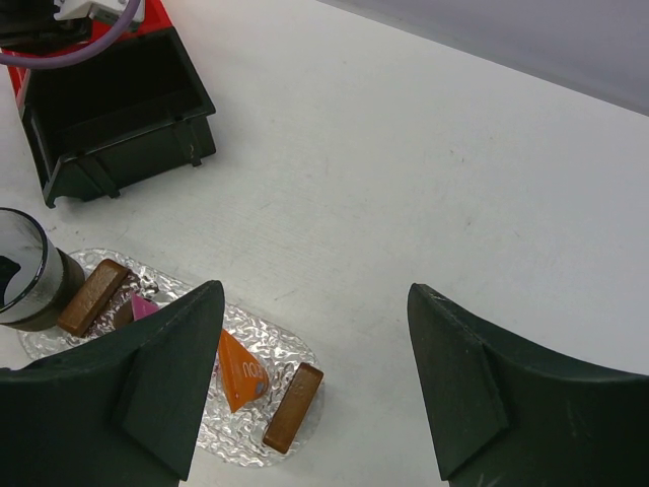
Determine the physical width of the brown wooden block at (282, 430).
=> 1.8 cm wide.
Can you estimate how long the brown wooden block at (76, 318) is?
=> 5.7 cm end to end.
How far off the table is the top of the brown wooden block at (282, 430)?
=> It reaches 8.3 cm.
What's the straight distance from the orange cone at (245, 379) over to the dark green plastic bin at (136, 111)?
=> They're about 36.6 cm apart.
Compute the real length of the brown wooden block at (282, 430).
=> It comes to about 5.8 cm.
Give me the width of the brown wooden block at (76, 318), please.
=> Just about 2.0 cm.
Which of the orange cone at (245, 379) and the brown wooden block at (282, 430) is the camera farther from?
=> The brown wooden block.
